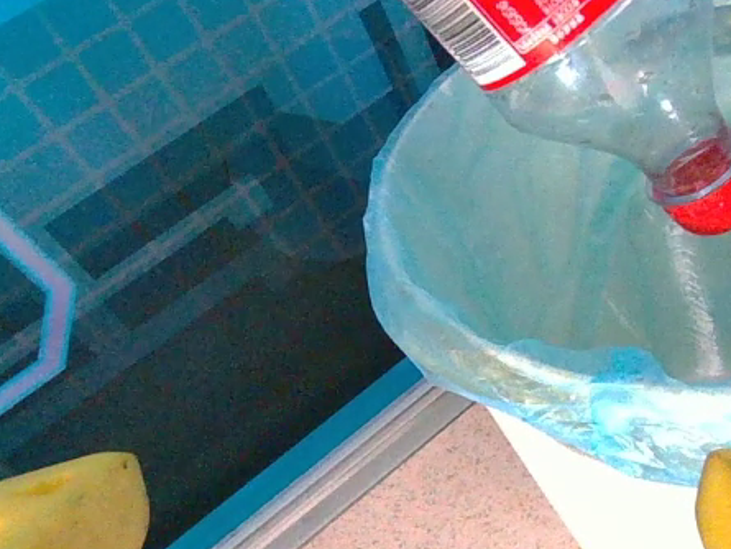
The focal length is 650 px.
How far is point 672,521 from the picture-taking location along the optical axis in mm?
208

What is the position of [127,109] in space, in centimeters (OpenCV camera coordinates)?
(-15.4, -10.7, 42.2)

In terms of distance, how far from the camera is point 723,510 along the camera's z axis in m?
0.085

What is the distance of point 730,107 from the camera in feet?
1.123

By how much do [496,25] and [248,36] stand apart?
1.081 ft

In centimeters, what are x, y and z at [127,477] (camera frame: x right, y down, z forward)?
(-3.3, 2.8, 9.2)

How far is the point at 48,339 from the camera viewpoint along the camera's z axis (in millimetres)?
468

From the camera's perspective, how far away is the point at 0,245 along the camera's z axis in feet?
1.399

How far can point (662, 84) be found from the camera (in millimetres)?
151

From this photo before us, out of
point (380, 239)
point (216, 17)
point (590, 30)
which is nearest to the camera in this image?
point (590, 30)

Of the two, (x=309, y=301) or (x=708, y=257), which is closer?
(x=708, y=257)

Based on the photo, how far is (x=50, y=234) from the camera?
17.17 inches

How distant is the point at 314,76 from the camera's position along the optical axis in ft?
1.529

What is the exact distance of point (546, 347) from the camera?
0.190 m

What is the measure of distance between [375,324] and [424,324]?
0.385 meters

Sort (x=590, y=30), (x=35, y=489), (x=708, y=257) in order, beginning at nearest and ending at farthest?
(x=35, y=489), (x=590, y=30), (x=708, y=257)

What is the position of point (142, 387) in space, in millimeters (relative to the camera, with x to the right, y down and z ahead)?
(-173, 87, 518)

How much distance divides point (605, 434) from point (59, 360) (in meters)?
0.420

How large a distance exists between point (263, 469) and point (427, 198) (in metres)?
0.406

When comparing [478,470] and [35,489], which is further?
[478,470]

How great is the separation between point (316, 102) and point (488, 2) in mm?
351

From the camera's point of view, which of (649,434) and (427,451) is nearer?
(649,434)

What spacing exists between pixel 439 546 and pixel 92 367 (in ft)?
0.943
